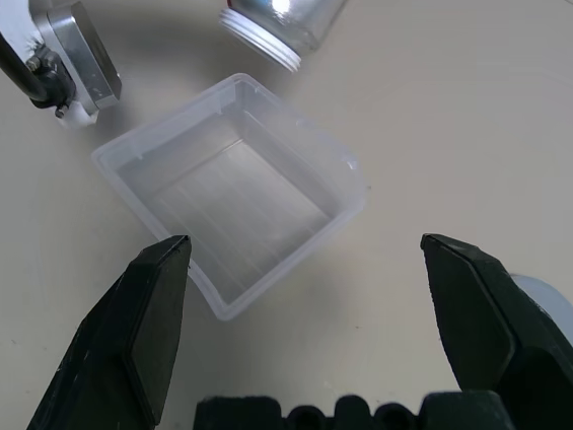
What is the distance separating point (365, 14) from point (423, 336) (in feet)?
0.997

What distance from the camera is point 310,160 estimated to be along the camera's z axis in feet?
0.851

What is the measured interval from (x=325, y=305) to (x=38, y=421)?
166 millimetres

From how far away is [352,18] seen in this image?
0.373 metres

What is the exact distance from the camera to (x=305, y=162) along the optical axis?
0.260 meters

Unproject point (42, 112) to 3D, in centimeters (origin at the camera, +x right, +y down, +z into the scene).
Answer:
(-18.2, -7.7, 28.9)

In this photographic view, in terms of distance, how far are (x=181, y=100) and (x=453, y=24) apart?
0.863ft

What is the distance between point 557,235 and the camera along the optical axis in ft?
0.813

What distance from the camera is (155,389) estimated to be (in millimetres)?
86

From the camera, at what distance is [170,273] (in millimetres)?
103

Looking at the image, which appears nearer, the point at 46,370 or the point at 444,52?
the point at 46,370

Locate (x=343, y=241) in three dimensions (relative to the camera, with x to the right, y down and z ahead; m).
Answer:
(0.034, 0.016, 0.239)

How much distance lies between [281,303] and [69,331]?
0.111 meters

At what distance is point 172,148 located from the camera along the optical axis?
25.5 cm

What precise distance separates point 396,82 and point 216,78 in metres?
0.144

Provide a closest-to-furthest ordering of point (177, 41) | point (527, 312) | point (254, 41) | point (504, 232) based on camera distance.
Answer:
point (527, 312) → point (254, 41) → point (504, 232) → point (177, 41)

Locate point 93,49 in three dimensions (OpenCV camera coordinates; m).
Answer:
(-0.082, -0.071, 0.167)

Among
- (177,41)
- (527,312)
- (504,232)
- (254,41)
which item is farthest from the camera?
(177,41)

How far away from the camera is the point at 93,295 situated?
211 millimetres

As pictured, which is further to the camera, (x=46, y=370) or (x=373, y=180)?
(x=373, y=180)

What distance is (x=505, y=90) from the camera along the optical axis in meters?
0.325

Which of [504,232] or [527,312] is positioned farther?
[504,232]

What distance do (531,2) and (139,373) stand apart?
48.8cm
